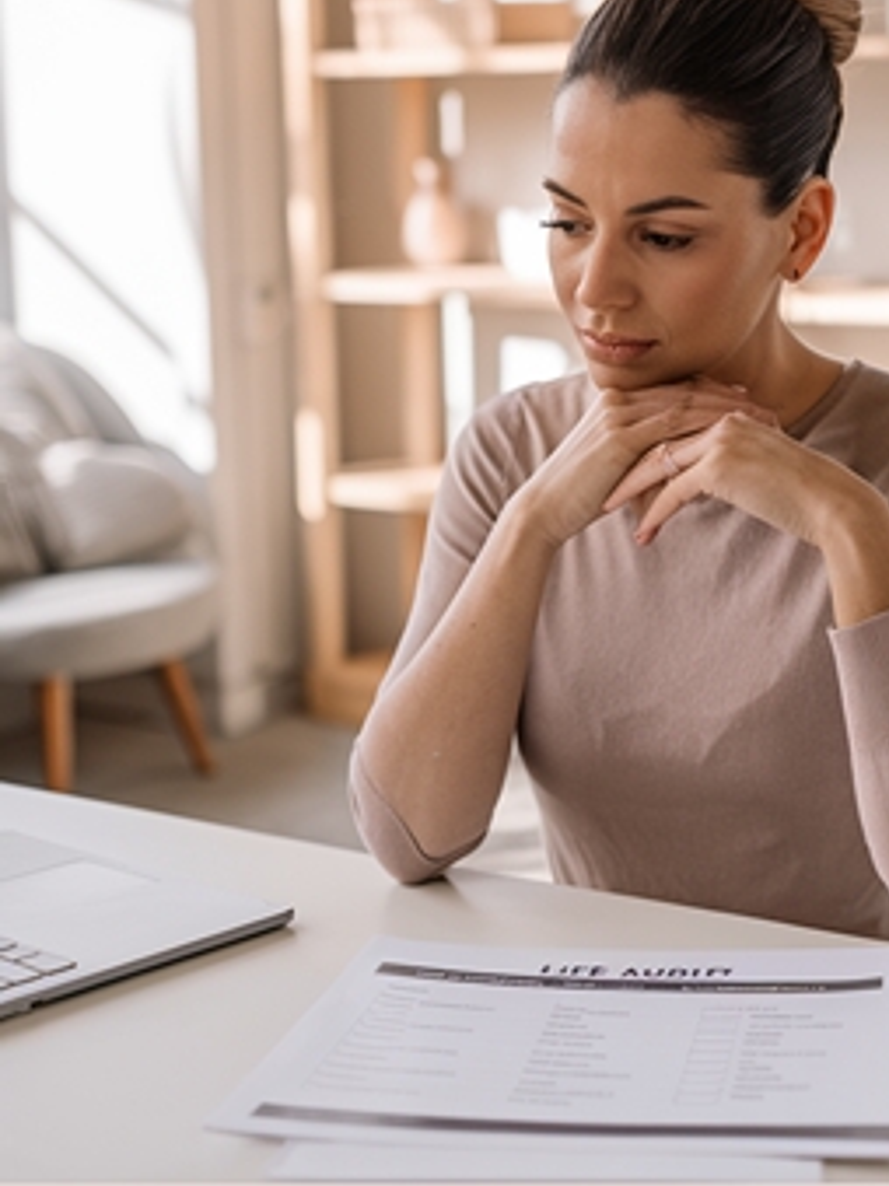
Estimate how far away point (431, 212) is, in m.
4.461
